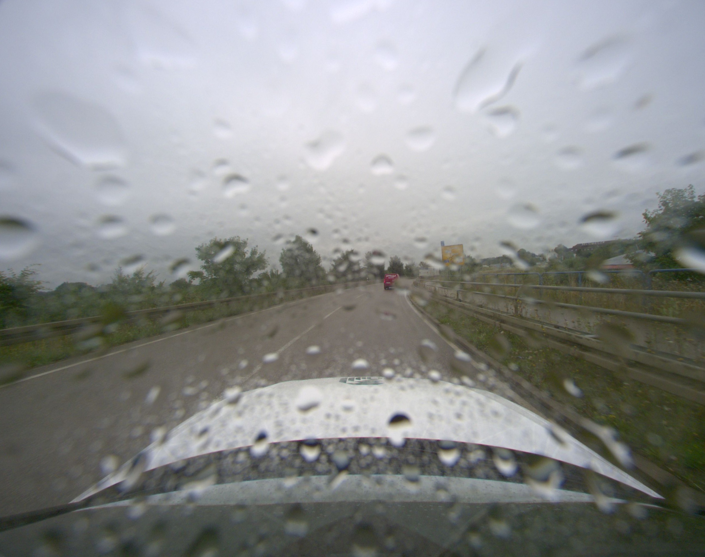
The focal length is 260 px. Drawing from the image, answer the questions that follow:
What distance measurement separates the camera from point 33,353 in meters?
5.01

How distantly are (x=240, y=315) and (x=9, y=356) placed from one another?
668 cm

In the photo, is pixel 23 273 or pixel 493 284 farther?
pixel 493 284

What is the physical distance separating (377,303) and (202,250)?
12511 millimetres

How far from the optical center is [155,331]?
24.9 feet

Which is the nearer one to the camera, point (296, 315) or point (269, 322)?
point (269, 322)

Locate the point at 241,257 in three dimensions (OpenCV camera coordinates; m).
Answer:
(-7.99, -1.30, 18.20)

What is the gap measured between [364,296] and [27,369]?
18.2 metres

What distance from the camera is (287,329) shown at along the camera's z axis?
313 inches

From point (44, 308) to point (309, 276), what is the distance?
23396mm

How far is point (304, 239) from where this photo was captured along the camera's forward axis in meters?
32.8

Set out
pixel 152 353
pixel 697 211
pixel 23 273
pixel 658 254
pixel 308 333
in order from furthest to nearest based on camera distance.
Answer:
pixel 658 254 > pixel 697 211 > pixel 23 273 > pixel 308 333 > pixel 152 353

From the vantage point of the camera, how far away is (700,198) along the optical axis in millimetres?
10823

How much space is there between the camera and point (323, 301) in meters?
17.2

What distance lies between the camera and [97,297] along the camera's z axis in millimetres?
9560

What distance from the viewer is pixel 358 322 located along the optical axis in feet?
29.8

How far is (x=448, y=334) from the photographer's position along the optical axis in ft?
23.1

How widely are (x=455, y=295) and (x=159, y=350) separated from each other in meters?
9.08

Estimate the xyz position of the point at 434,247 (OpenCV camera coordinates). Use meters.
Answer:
(14.11, -5.30, 48.54)

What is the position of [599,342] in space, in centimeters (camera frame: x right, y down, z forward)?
(293, 78, 319)

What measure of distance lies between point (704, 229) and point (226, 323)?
60.1ft

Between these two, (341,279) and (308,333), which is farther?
(341,279)

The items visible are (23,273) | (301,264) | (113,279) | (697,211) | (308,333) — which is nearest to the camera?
(308,333)
